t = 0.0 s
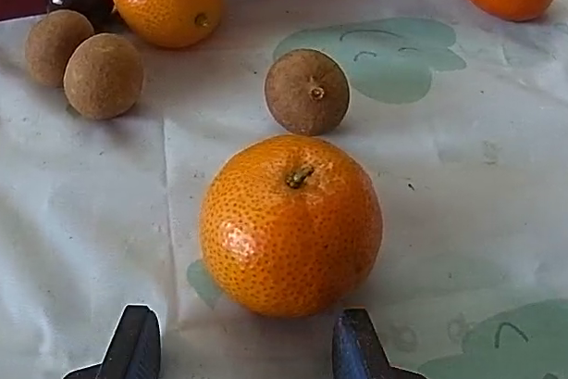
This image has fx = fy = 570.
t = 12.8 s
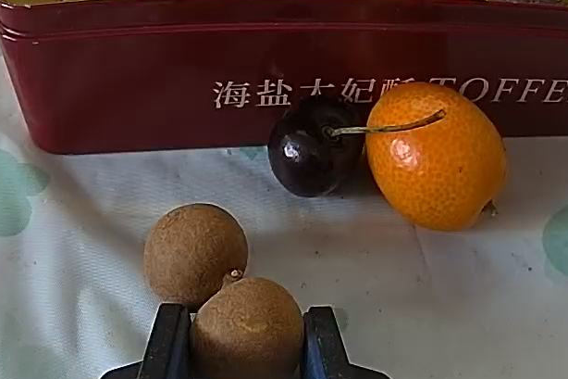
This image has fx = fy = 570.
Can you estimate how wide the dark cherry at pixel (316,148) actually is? About 1.0 in across.
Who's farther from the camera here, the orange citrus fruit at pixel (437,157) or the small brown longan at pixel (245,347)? The orange citrus fruit is further away.
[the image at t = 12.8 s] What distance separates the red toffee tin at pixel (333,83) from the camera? Roughly 6.0 in.
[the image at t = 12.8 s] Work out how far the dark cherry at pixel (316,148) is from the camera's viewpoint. 5.6 in, roughly.
